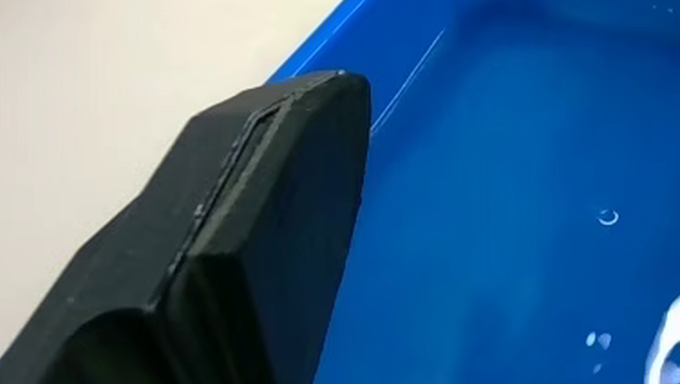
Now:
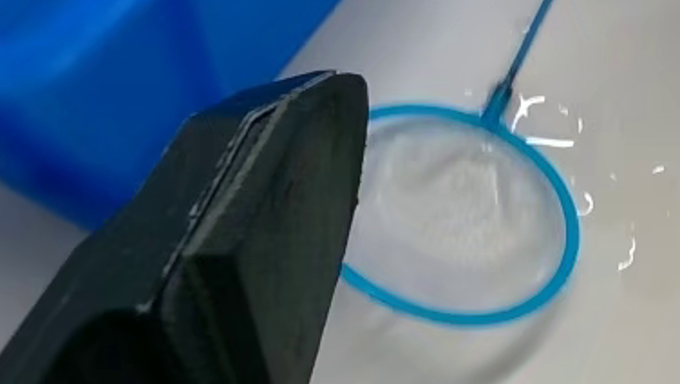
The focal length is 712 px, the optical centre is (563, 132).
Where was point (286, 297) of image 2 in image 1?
on the gripper
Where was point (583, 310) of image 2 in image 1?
out of view
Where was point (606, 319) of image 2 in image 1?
out of view
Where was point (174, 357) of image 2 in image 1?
on the gripper
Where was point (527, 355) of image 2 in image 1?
out of view
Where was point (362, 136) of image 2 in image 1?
on the gripper
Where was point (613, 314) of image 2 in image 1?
out of view
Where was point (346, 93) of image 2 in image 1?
on the gripper
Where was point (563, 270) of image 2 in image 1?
out of view
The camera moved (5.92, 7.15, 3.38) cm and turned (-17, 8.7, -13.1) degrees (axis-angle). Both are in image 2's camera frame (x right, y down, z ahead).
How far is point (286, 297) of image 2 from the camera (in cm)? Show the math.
Same point in image 1: it moves with the camera, so can't triangulate
Depth by eye ~ 6.7 cm
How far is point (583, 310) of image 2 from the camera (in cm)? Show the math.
Same point in image 1: out of view, so can't triangulate
Depth by eye ~ 19.7 cm
